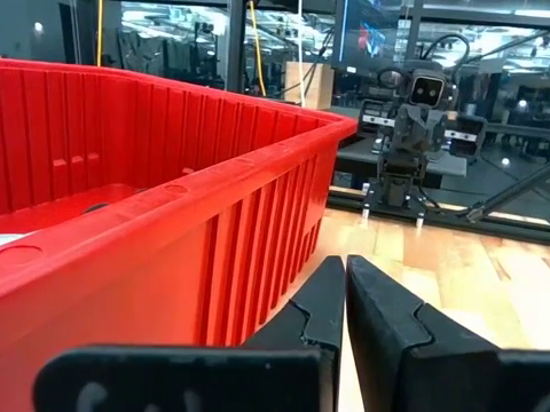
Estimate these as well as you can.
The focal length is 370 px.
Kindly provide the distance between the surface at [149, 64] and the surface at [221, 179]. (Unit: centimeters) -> About 386.1 centimeters.
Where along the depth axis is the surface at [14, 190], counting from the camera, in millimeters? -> About 536 millimeters.
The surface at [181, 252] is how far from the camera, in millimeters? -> About 172 millimeters.
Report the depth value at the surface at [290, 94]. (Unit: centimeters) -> About 133.2 centimeters.
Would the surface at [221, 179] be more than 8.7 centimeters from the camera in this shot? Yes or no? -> Yes.
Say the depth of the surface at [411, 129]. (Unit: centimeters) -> About 52.4 centimeters.
